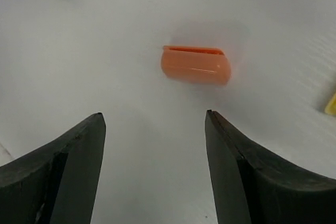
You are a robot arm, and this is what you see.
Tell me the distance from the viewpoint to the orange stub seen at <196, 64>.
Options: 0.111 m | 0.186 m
0.186 m

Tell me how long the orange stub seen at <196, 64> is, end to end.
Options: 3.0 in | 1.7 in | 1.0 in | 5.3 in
1.7 in

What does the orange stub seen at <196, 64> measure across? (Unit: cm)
2.2 cm

